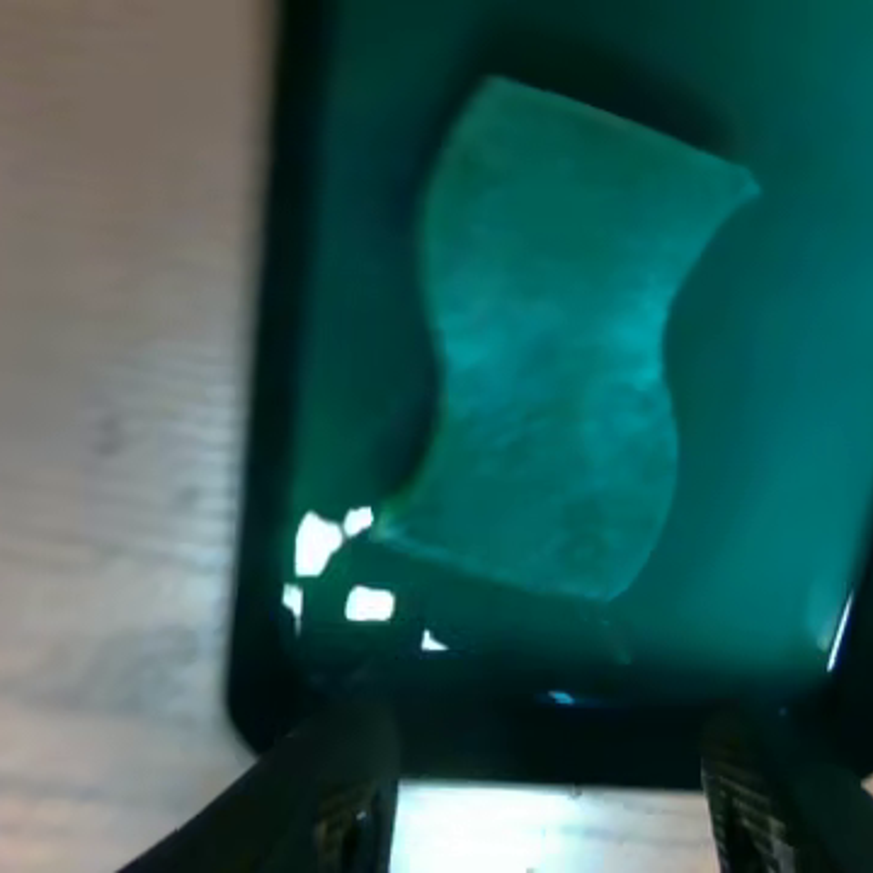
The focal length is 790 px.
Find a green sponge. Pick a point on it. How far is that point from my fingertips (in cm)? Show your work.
Where the fingertips would meet: at (544, 717), depth: about 9.5 cm
Green sponge: at (575, 209), depth: about 17.8 cm
Forward = object depth - fingertip depth = 17.8 - 9.5 = 8.3 cm
Right of the fingertips: about 0.6 cm
Down from the fingertips: about -8.5 cm
Straight-line distance = sqrt(forward^2 + right^2 + down^2) = sqrt(8.3^2 + 0.6^2 + (-8.5)^2) = 11.9 cm
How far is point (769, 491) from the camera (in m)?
0.237
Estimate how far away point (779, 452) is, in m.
0.234
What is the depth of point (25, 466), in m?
0.206
